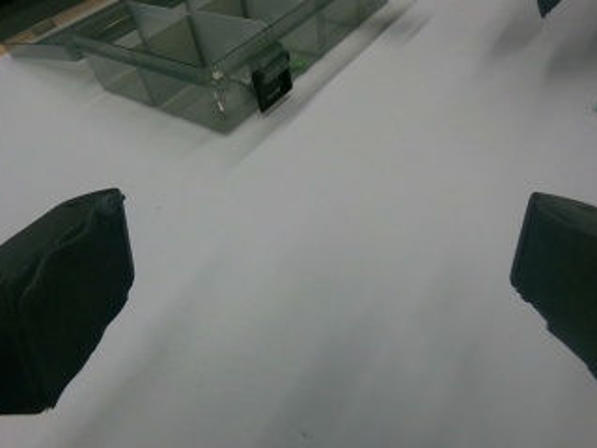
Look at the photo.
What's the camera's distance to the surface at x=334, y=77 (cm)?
25.6 centimeters

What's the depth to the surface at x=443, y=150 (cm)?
19.7 centimeters

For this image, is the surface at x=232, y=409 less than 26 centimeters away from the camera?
yes

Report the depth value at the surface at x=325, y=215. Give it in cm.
17.9 centimeters

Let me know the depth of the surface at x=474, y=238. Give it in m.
0.161 meters

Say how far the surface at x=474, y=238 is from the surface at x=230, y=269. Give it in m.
0.099 meters

